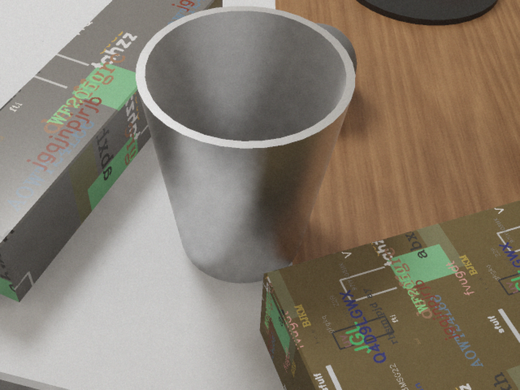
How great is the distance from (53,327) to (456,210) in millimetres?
179

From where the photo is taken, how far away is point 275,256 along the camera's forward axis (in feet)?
0.931

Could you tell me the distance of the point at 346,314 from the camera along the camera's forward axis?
241mm

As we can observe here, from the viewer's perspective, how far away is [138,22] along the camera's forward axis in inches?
13.70

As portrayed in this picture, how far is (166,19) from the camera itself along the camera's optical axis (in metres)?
0.350

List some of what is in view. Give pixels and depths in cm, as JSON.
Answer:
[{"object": "cup", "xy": [244, 99], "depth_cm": 29.3}]

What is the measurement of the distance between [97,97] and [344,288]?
139 millimetres

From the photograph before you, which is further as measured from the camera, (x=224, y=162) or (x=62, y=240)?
(x=62, y=240)

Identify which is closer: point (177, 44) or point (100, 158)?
point (177, 44)

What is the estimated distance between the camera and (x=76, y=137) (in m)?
0.296

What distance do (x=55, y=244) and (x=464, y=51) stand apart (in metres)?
0.243

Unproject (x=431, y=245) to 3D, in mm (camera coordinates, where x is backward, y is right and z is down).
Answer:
(-261, 62, 18)

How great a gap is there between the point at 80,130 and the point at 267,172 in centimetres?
10.2

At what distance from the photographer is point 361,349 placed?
23.3 centimetres

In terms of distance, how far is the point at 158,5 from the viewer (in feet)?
1.173

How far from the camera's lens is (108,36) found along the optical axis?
0.340 meters

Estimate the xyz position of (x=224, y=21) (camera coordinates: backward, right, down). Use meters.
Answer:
(-0.269, -0.013, -0.064)

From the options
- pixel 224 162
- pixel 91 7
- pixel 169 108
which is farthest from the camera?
pixel 91 7
